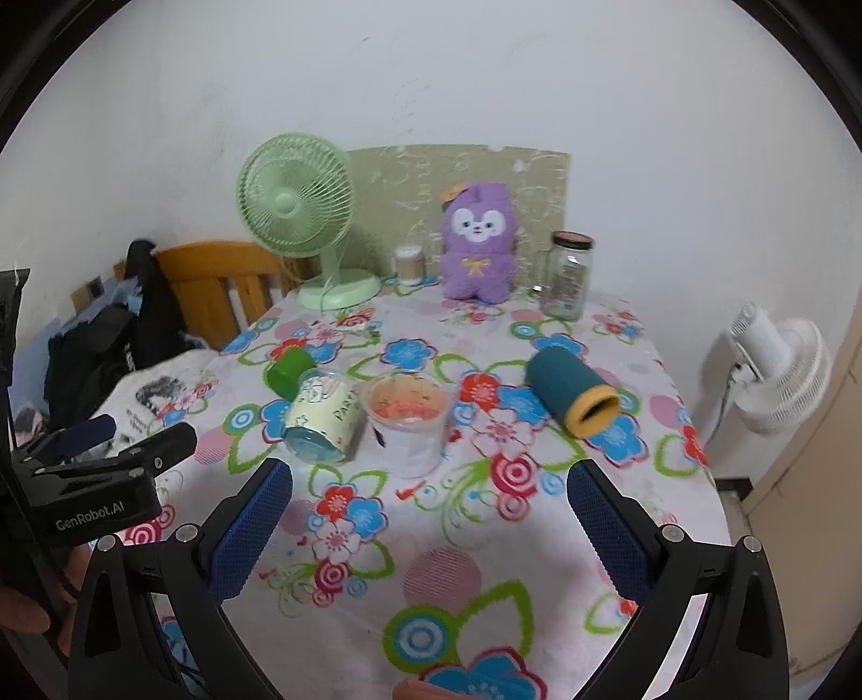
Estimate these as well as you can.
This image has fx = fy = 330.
Camera-to-purple plush toy range in centimeters?
54.0 cm
Which has the lower depth value, the green cup or the green fan?
The green cup
What's the range from the camera to the pale yellow label in centimeters?
28.2 cm
Please report the distance between the lens and the small container. Measure in centimeters.
64.6 cm
Give me the width of the pale yellow label, please. Measure in centimeters.
6.3 cm
